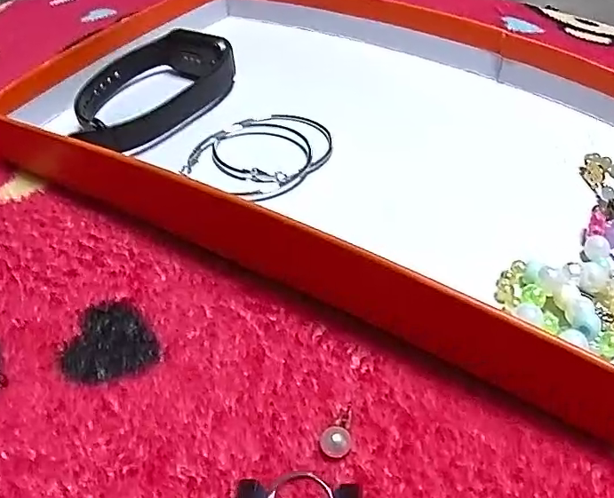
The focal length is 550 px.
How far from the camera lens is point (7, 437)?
12.9cm

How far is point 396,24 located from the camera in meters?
0.291

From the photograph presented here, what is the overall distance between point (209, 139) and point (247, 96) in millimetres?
44

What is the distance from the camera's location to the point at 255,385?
0.477 feet

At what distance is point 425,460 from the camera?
0.128 metres

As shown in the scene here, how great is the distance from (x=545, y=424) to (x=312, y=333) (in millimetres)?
72

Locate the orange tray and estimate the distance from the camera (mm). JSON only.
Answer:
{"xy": [337, 262], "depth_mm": 146}

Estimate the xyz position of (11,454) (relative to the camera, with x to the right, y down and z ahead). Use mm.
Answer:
(-81, 53, 125)

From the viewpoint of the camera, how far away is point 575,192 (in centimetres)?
20.6

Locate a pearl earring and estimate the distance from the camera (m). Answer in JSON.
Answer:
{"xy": [334, 441], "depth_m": 0.130}

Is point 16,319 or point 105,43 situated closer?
point 16,319

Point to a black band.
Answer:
[159,85]

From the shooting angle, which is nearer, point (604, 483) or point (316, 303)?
point (604, 483)

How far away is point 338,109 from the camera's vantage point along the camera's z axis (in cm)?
24.7

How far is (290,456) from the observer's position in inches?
5.10

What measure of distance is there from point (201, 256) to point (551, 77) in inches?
7.90

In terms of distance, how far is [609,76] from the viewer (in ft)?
0.778

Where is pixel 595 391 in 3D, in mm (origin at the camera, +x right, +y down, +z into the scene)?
(72, 32, 119)

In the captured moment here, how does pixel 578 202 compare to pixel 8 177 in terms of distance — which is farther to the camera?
pixel 8 177

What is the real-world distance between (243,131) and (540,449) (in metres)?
0.173
